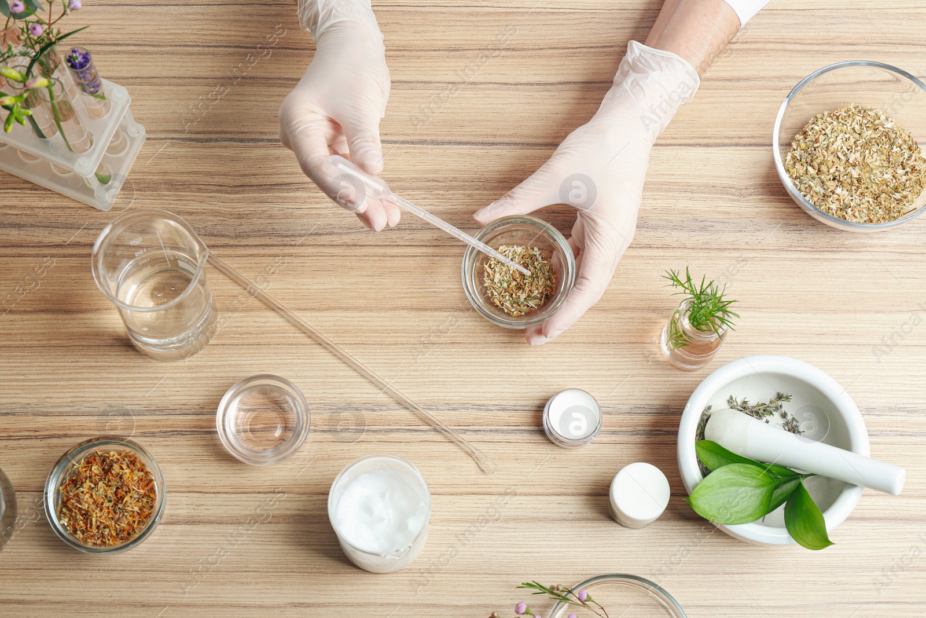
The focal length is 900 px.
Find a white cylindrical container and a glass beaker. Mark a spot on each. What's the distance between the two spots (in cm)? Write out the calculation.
White cylindrical container: pixel (379, 511), depth ≈ 54.0 cm
Glass beaker: pixel (157, 282), depth ≈ 58.6 cm
Difference across the image ≈ 20.4 cm
Depth difference = 58.6 - 54.0 = 4.6 cm
Straight-line distance = √(difference across the image² + depth difference²) = √(20.4² + 4.6²) = 20.9 cm
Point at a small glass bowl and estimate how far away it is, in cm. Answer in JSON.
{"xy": [77, 459], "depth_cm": 55.4}
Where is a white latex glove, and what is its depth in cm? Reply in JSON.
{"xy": [604, 174], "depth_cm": 59.5}
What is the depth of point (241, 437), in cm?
57.2
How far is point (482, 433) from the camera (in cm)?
57.6
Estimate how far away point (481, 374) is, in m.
0.584
